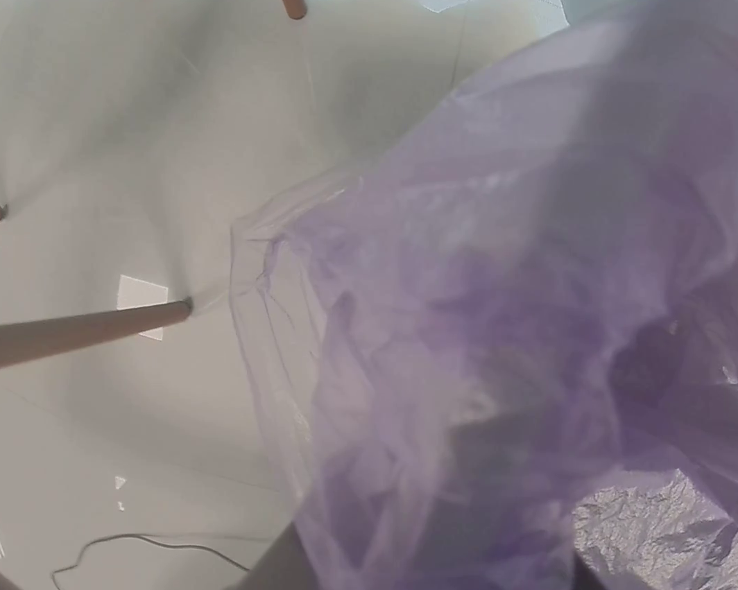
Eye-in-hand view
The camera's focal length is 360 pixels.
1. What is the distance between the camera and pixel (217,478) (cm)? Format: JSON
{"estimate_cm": 47.9}
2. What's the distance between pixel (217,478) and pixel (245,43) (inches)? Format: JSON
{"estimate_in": 23.2}
